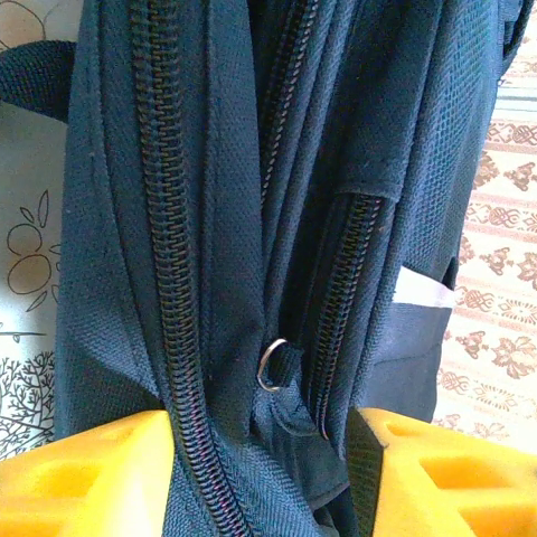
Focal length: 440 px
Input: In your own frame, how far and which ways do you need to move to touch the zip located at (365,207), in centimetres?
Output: right: 2.3 / up: 4.2 / forward: 2.4
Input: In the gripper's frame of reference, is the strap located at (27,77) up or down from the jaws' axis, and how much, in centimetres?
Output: up: 6.8
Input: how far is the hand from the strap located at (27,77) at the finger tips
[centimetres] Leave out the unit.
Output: 9.1
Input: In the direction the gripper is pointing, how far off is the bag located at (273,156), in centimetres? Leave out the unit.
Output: 2.5
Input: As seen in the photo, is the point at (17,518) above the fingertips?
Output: no
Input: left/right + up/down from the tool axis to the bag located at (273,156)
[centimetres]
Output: right: 0.2 / up: 5.3
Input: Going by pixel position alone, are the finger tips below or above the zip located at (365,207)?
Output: below
